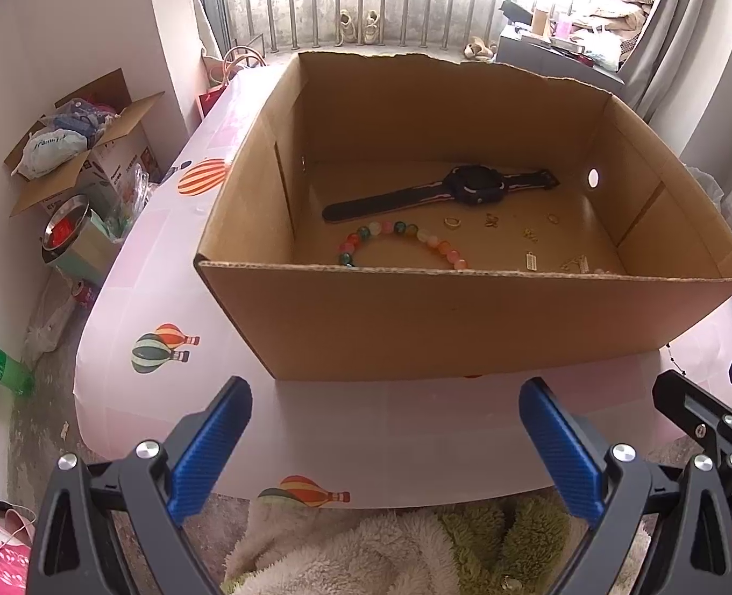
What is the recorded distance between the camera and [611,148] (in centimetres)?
22.7

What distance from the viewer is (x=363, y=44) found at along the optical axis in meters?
1.74

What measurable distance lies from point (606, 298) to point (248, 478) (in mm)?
194

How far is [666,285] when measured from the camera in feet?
0.34

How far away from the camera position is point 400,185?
274mm

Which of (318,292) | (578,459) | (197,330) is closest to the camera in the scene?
(578,459)

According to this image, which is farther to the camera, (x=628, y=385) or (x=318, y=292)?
(x=628, y=385)

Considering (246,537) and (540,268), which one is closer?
(246,537)

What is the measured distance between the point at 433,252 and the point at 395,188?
75 mm

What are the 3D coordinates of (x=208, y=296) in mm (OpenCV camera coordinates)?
(-110, 0, 212)

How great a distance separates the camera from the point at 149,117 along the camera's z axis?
789mm

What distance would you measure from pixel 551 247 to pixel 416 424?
0.18 meters

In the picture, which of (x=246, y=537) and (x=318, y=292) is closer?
(x=318, y=292)

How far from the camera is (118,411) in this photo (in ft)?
0.54

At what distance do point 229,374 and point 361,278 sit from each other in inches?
5.11

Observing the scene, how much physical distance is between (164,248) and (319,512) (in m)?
0.23

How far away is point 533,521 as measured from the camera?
0.510 feet

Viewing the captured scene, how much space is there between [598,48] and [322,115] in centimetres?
148.7

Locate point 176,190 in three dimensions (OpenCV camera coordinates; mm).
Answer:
(-190, -105, 278)

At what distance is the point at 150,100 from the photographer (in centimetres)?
71.0

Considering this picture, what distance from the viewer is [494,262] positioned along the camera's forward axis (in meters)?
0.23

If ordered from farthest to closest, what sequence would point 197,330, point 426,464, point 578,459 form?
point 197,330 → point 426,464 → point 578,459

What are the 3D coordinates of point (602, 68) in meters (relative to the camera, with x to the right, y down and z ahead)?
(0.979, -0.959, 0.863)
